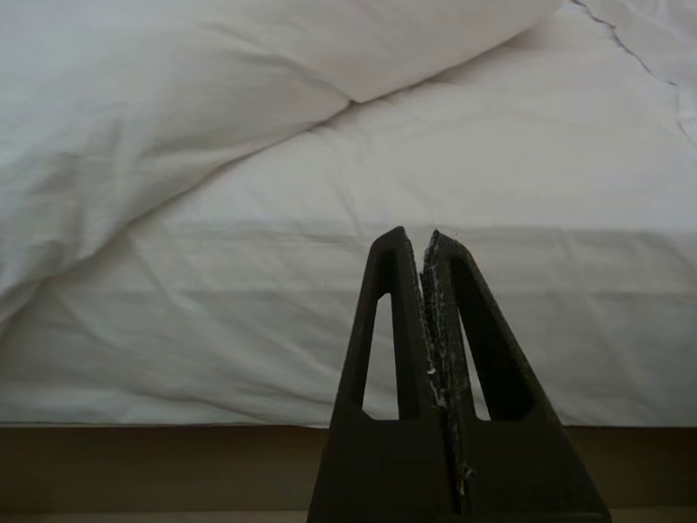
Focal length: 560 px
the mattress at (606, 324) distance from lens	474 millimetres
